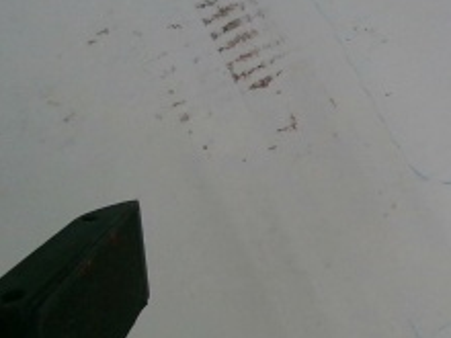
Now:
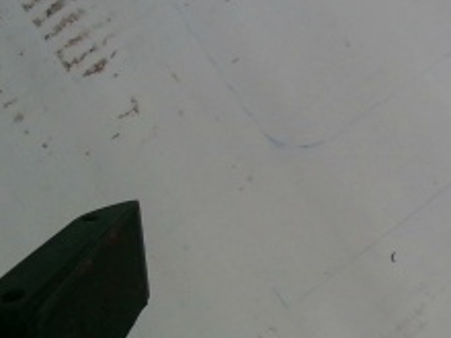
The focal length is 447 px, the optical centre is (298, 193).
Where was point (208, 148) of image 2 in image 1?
[357, 171]
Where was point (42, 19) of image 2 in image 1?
[218, 33]
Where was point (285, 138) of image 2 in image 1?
[429, 172]
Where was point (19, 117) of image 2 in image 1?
[185, 118]
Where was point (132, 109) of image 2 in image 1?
[290, 125]
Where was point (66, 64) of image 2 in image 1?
[235, 76]
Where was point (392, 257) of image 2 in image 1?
out of view
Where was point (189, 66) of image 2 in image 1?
[346, 94]
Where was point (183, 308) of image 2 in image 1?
[319, 327]
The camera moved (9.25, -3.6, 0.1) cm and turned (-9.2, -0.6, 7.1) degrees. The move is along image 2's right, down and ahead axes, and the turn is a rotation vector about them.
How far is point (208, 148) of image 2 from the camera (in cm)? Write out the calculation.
In image 1: (357, 171)
Lens distortion: small
Corrected for the turn = (357, 171) rotated by (9.2, 0.6, -7.1) degrees = (355, 90)
Shift in x = 355 − 208 = 147 px
Pixels from centre = 355 − 298 = 57 px
Depth = (focal length × move right − pixels from centre × move ahead) / shift = (447 × 9.25 − 57 × 0.1) / 147 = (4134.75 − 5.7) / 147 = 4129.05 / 147 = 28.1 cm
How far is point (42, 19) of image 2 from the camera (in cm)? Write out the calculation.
In image 1: (218, 33)
Lens distortion: small
Corrected for the turn = (218, 33) rotated by (9.2, 0.6, -7.1) degrees = (192, -41)
Shift in x = 192 − 42 = 150 px
Pixels from centre = 192 − 298 = -106 px
Depth = (focal length × move right − pixels from centre × move ahead) / shift = (447 × 9.25 − (-106) × 0.1) / 150 = (4134.75 − (-10.6)) / 150 = 4145.35 / 150 = 27.6 cm
